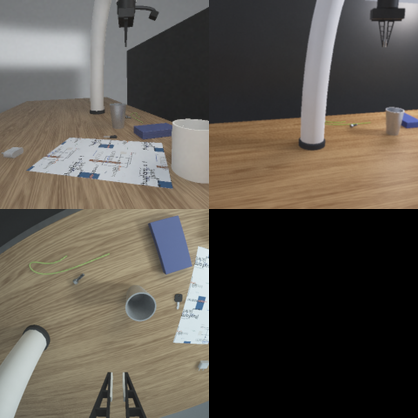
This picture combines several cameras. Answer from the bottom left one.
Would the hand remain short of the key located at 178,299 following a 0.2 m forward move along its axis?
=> Yes.
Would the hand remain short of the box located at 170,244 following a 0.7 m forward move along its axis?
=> No.
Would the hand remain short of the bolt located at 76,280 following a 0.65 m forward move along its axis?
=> No.
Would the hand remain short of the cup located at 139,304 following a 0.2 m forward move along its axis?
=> Yes.
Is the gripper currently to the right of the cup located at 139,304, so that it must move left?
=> No.
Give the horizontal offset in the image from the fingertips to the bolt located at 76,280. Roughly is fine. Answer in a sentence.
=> To be in line with the bolt located at 76,280, the fingertips should slide 0.10 m left.
